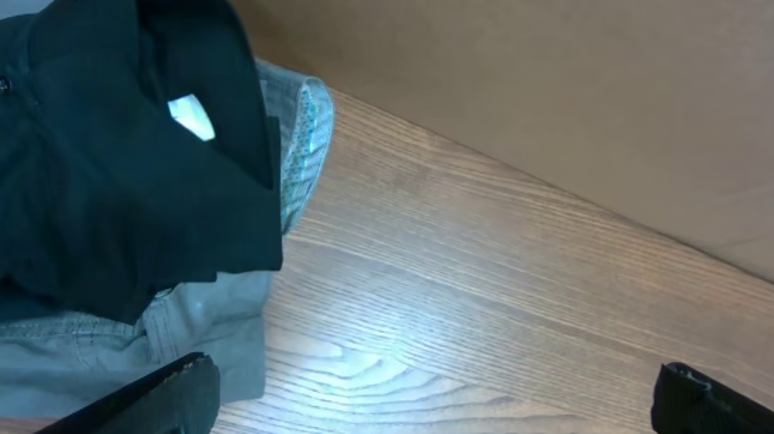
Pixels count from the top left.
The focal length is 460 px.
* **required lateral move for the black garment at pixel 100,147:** left
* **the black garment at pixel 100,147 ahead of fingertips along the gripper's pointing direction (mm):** 192
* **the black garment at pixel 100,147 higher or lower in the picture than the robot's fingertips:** higher
